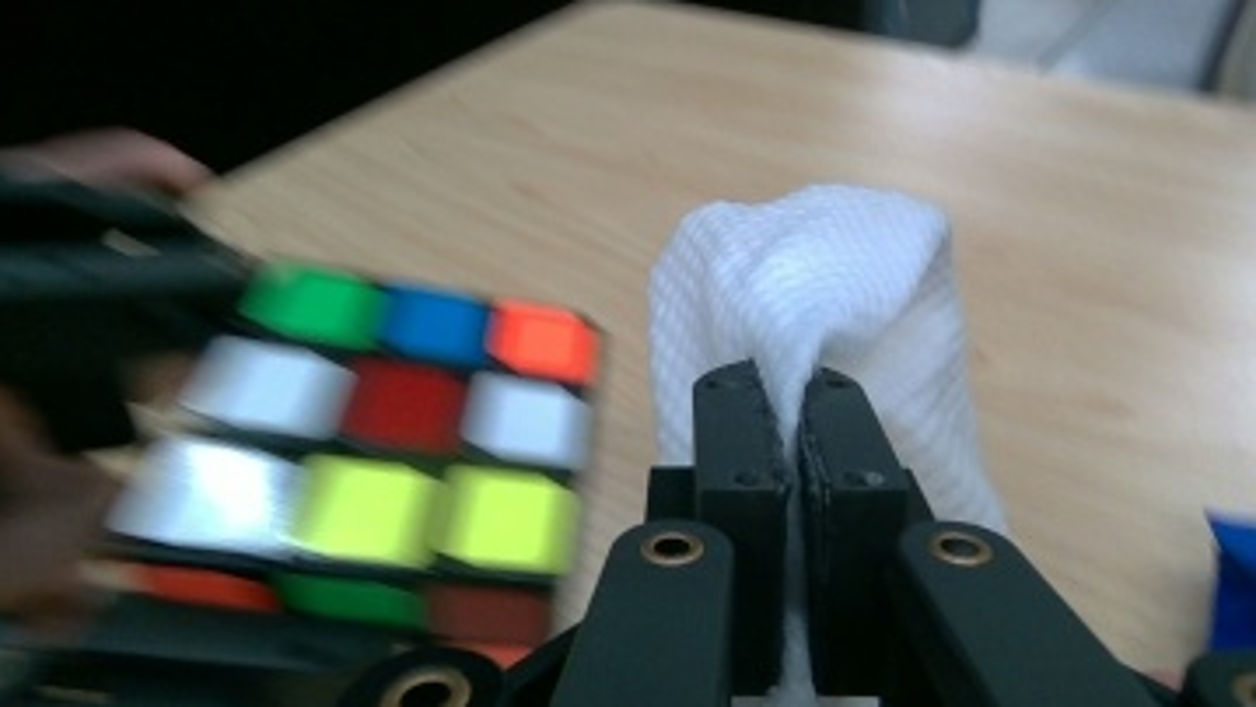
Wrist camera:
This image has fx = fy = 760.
If sunlight bounced off a mirror at the white wipe at x=809, y=292 and landed on the scrambled colour cube at x=369, y=463, which way in the frame would the reflected light travel, left or right?
left
To put the white wipe at x=809, y=292 on the opposite side of the scrambled colour cube at x=369, y=463 in the camera's view, should it be moved left or right?
left
